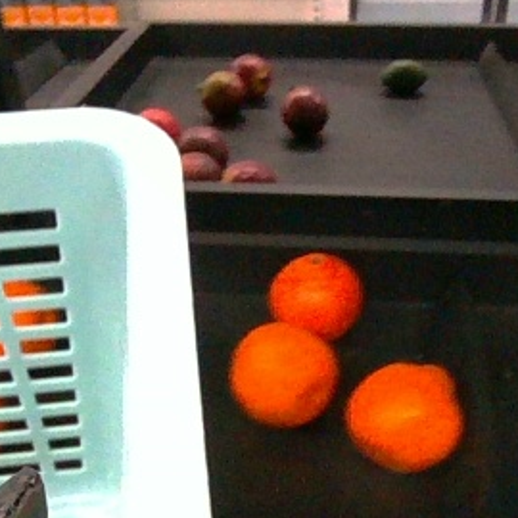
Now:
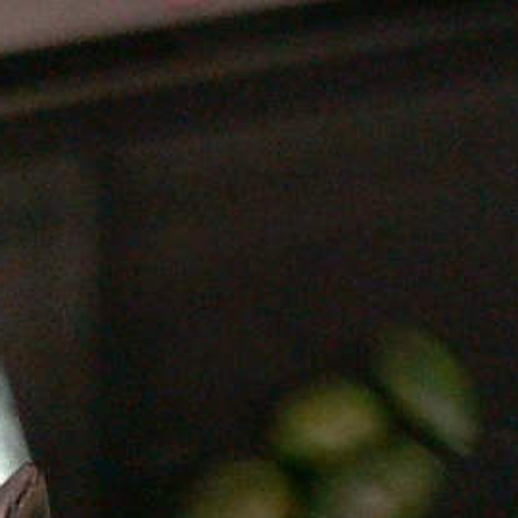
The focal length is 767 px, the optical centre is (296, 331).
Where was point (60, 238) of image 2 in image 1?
hidden
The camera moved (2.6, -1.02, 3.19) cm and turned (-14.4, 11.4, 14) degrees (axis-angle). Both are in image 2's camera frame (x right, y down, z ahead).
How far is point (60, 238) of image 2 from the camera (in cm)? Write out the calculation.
Same point in image 1: hidden, so can't triangulate
Estimated depth ~ 70.3 cm
